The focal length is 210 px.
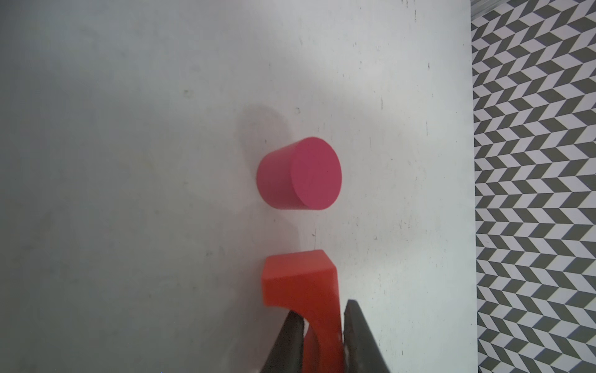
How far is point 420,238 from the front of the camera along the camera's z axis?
0.23m

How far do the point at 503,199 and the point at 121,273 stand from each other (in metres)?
0.59

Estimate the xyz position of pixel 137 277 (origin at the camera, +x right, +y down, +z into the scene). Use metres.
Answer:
(-0.062, 0.025, 0.070)

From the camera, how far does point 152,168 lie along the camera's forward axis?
0.07 metres

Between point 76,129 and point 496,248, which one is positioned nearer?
point 76,129

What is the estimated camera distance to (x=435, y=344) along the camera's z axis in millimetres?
241

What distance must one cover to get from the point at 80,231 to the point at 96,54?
52 millimetres

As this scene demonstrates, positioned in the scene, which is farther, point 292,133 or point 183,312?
point 292,133

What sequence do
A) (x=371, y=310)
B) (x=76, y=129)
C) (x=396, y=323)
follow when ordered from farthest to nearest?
(x=396, y=323) → (x=371, y=310) → (x=76, y=129)

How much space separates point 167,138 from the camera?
0.256 ft

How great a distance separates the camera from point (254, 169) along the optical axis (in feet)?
0.33

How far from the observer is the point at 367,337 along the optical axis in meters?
0.07

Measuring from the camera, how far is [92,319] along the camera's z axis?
6.3 cm

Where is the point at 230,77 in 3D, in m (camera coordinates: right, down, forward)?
(-0.041, -0.052, 0.095)

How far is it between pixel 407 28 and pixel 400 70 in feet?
0.19

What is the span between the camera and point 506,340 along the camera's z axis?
1.403 feet

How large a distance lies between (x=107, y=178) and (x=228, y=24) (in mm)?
80

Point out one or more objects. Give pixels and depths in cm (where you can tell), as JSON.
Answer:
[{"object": "red cylinder", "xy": [299, 174], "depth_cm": 8.4}, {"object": "red arch", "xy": [299, 277]}]
